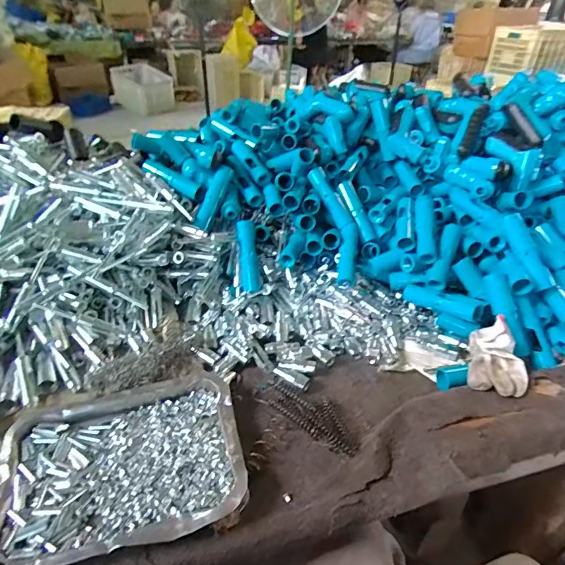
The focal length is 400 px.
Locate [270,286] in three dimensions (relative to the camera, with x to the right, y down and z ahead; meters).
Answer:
(-0.021, 0.006, 0.691)

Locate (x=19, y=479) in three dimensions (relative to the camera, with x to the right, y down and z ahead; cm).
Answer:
(-27.2, 20.4, 41.5)

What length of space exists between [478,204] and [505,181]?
0.102 m

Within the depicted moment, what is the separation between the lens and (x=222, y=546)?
38.8 centimetres

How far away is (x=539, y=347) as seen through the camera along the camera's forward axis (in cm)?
57.0

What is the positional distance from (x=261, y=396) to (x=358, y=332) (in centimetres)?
17.8

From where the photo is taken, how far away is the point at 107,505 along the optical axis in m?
0.407

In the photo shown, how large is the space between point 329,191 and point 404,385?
35.7 cm

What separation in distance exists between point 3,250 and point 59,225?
82mm

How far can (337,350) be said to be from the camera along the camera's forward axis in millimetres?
598

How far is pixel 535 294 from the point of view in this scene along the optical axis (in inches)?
23.27

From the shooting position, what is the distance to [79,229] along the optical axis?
59.6cm

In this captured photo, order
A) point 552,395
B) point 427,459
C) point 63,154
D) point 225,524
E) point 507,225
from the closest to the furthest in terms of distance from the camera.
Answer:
point 225,524 → point 427,459 → point 552,395 → point 507,225 → point 63,154

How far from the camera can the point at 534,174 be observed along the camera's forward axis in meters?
0.708

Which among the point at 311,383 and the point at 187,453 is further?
the point at 311,383

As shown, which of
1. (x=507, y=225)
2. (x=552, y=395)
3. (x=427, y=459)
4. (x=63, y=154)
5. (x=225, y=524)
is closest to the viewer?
(x=225, y=524)

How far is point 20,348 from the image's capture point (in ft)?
1.800

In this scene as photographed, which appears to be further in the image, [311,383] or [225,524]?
[311,383]

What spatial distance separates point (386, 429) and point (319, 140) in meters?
0.572

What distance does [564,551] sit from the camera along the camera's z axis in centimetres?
72.9

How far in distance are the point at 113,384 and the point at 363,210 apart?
492mm

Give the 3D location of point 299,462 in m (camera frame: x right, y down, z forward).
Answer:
(0.019, 0.204, 0.456)

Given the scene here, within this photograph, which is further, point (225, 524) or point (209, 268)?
point (209, 268)
